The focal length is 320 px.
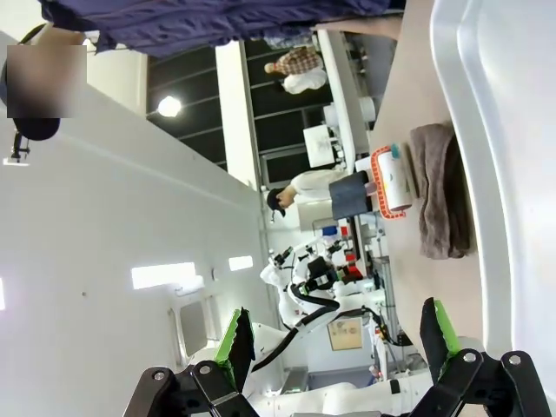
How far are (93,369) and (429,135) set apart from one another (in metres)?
2.19

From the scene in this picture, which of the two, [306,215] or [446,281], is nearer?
[446,281]

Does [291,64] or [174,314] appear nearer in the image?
[174,314]

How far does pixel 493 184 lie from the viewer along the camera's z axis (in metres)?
0.23

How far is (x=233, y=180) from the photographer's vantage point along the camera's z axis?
516.2 centimetres

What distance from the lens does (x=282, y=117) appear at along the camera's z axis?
6232mm

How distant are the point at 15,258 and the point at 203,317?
7.562 feet

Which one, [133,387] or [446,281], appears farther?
[133,387]

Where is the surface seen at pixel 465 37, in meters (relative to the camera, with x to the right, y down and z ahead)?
(0.175, -0.164, 0.219)

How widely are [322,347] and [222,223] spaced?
290.5cm

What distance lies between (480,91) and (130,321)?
2.50 m

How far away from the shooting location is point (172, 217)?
3117mm

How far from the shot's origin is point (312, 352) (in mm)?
5374

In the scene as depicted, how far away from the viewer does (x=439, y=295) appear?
46.2 centimetres

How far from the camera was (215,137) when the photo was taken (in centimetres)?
614.7

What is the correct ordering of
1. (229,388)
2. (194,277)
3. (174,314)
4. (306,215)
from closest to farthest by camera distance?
(229,388), (174,314), (194,277), (306,215)

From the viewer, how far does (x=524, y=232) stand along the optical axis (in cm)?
19.8

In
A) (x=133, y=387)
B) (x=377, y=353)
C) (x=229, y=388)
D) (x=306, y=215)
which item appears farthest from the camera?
(x=306, y=215)

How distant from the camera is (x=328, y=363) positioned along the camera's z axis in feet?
17.46

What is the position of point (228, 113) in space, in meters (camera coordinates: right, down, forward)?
(-0.902, -2.110, 6.141)

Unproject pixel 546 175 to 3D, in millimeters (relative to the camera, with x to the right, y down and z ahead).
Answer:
(186, -28, 157)

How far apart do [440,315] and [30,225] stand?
1982 mm

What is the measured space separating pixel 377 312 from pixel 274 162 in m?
4.64
